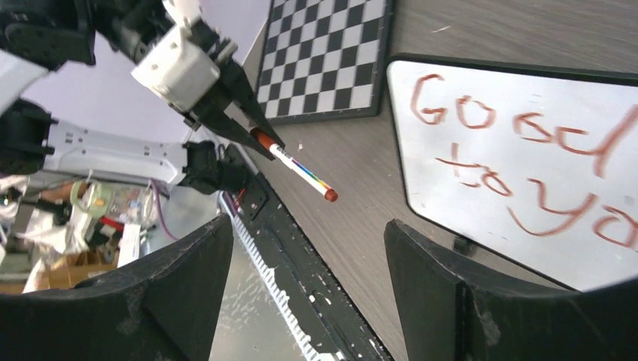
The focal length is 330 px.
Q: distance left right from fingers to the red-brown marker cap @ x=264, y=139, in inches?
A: Close to 2.0in left.
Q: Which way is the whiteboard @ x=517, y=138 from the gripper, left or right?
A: It's right for the whiteboard @ x=517, y=138.
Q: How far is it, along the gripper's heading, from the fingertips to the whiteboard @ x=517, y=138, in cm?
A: About 9.8cm along the axis.
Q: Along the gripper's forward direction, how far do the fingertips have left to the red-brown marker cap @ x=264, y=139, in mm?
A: Approx. 177mm.
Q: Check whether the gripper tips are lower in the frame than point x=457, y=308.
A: No.
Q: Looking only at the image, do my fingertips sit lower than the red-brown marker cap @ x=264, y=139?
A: Yes.
